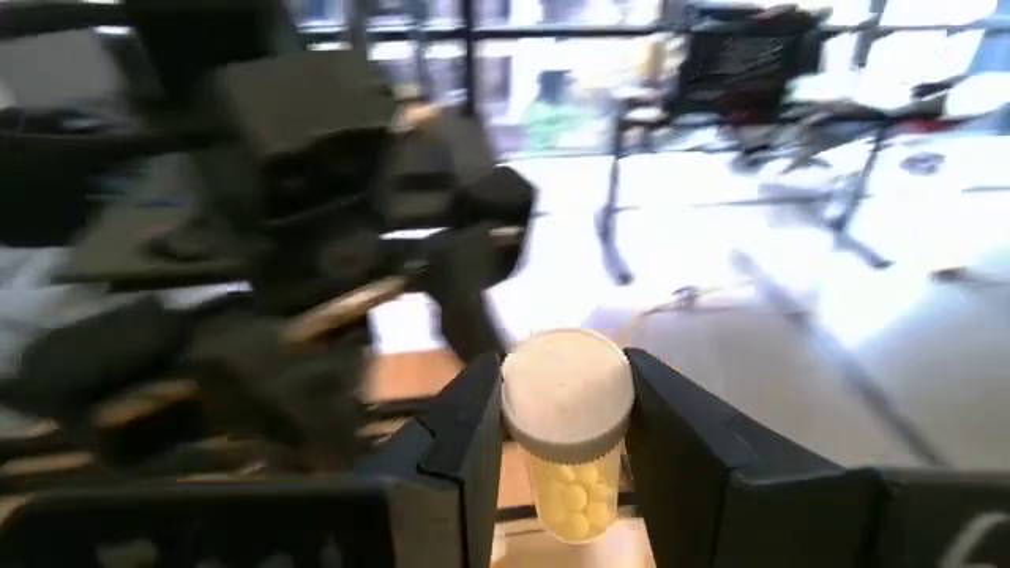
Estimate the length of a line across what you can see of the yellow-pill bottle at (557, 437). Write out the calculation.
Actual span ≈ 2.0 cm
Endpoints: (513, 437), (622, 437)
Span in the image = 622 - 513 = 109 px
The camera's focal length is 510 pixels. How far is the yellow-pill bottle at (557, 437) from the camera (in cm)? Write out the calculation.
Distance = focal length * actual span / span in the image = 510 * 2.0 / 109 = 9.4 cm
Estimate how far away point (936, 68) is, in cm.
230.4
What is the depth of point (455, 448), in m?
0.065
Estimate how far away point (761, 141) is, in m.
3.524
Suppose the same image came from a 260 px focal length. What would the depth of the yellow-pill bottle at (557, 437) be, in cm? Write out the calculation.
Distance = focal length * actual span / span in the image = 260 * 2.0 / 109 = 4.8 cm
